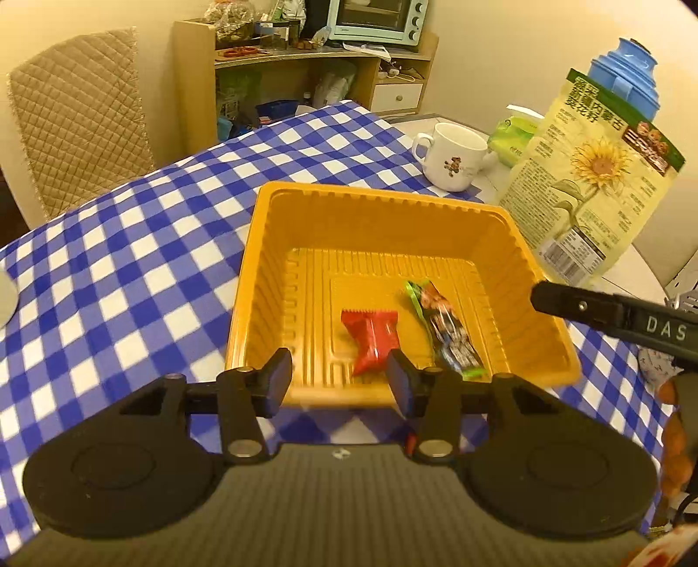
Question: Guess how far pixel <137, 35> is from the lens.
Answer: 0.680 metres

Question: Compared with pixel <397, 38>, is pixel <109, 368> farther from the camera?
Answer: no

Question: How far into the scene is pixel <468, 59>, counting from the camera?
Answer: 0.962 metres

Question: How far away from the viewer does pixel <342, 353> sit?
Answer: 0.270 metres

